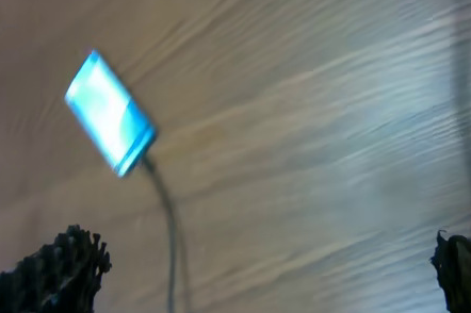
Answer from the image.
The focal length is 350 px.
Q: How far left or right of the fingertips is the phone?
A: The side-to-side move that centers the gripper on the phone is 8.0 inches left.
